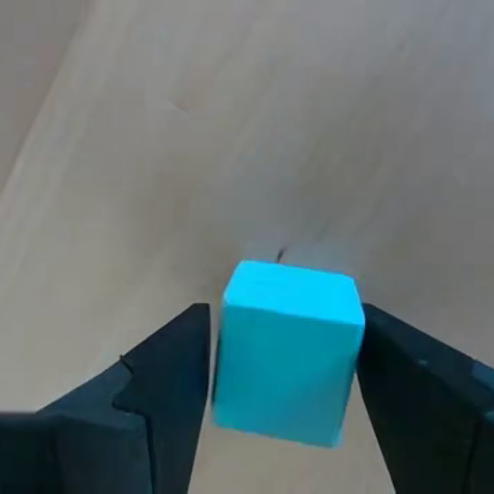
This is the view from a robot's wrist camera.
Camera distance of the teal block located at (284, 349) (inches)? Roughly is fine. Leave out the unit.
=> 4
